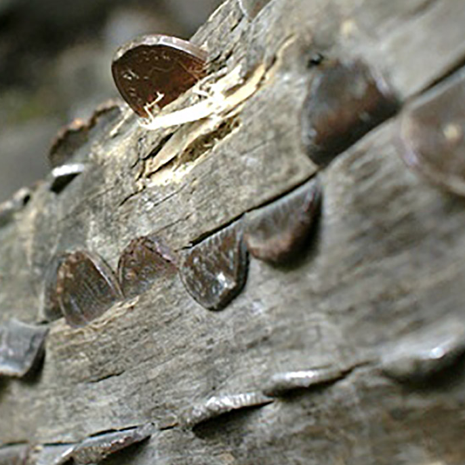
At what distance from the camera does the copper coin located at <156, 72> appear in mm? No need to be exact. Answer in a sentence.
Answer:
That's 240 mm.
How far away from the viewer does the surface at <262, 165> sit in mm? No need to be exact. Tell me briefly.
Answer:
220 mm from the camera.
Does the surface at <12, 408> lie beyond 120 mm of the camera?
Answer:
Yes
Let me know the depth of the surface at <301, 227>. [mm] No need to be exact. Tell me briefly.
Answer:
Roughly 209 mm.
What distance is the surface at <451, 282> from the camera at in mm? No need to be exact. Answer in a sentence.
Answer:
It's roughly 191 mm from the lens.
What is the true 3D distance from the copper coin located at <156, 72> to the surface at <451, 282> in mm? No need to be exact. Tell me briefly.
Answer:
Straight line: 82 mm.
